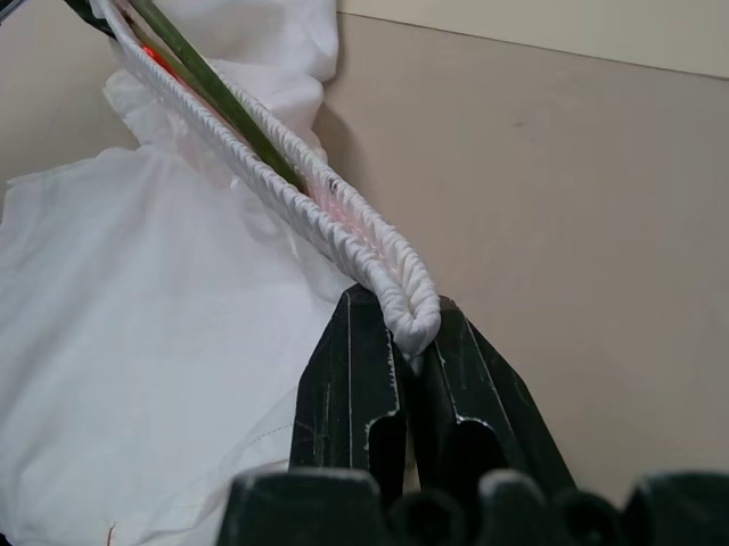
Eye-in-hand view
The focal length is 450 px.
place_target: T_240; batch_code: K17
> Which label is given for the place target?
The place target is T_240.
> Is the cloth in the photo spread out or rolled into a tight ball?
It is spread out, with some loose folds.
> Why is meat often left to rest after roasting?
Resting helps the meat keep more of its juices when it is cut.
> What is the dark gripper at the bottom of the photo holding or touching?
It is at the end of a gathered white waistband and appears to be gripping it.
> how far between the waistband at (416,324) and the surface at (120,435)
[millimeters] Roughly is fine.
227
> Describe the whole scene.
A white garment with a gathered band lies over a plain beige surface. Dark, pointed gripper jaws meet one end of the band, which is drawn out into a long, narrow loop. A green strip runs inside the loop, with a small bit of bright red-orange near it.
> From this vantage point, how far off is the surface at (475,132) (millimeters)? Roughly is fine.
292
